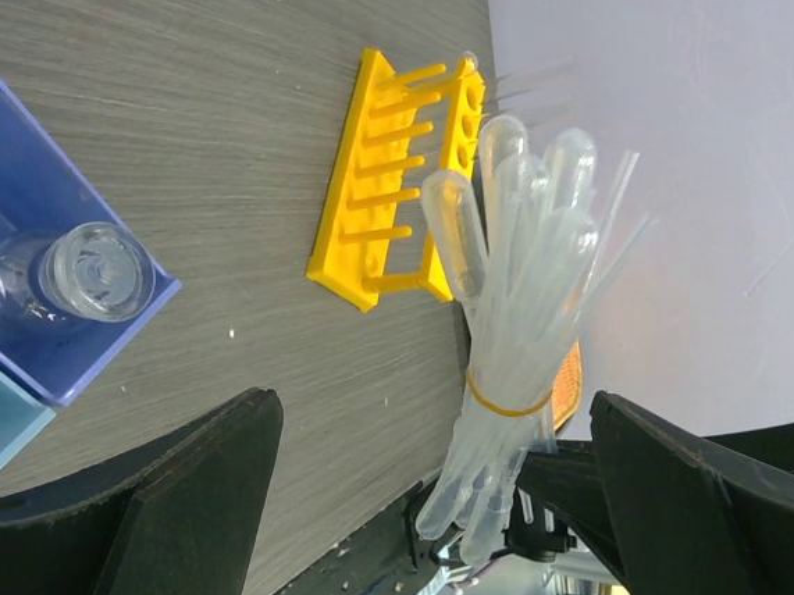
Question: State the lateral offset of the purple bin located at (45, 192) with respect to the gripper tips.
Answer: left by 168 mm

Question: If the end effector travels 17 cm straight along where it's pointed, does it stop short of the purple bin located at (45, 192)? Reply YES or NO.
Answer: NO

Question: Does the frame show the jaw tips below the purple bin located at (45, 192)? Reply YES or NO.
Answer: YES

